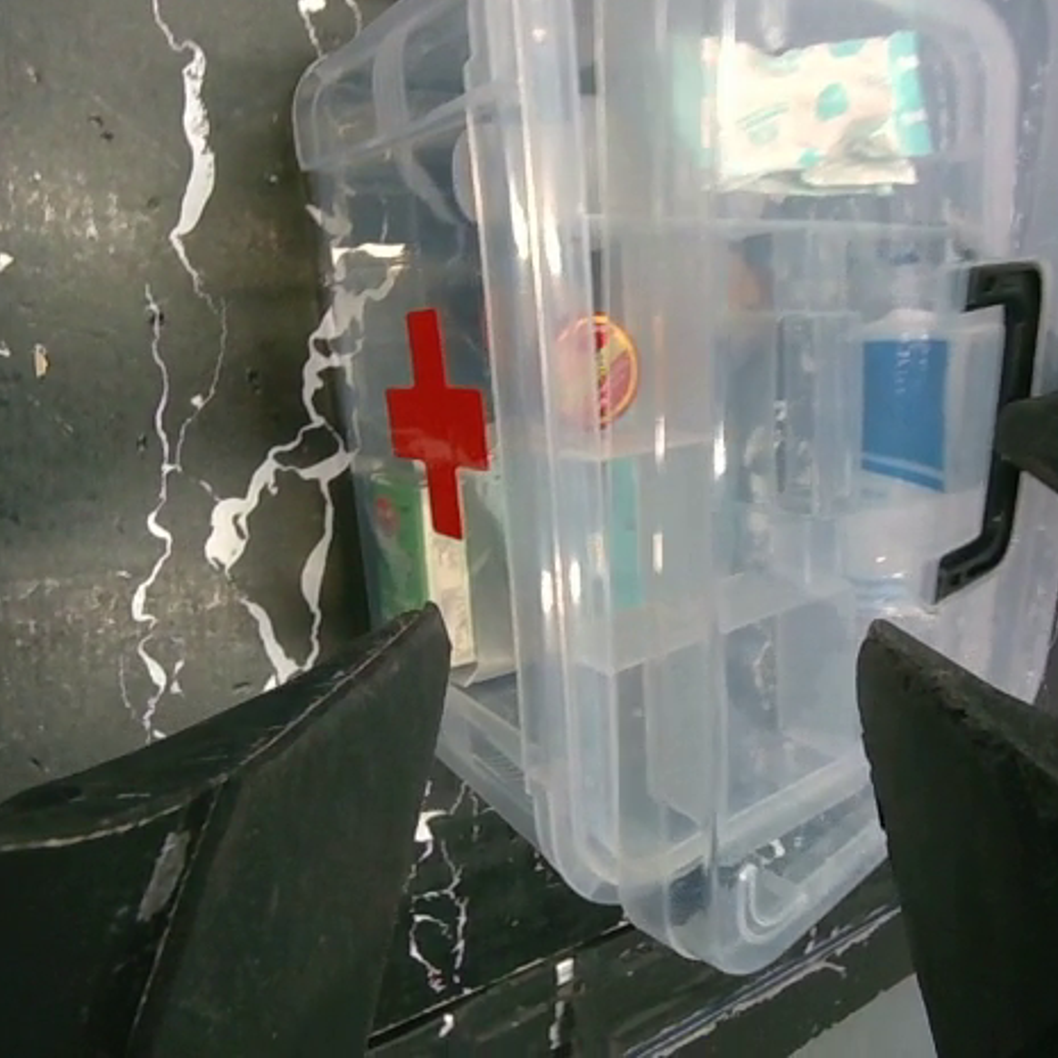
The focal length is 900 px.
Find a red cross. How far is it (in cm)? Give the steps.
Location: (437, 426)
Opposite edges: (423, 312), (451, 536)
Apparent span = √((451 - 423)² + (536 - 312)²) = 226 px
Physical span ≈ 5.6 cm
Distance from the camera = focal length · physical span / apparent span = 900 · 5.6 / 226 = 22.3 cm
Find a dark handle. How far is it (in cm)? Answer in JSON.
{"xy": [1015, 283], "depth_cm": 20.5}
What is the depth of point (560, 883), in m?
0.356
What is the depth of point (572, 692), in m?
0.186
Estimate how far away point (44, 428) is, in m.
0.222
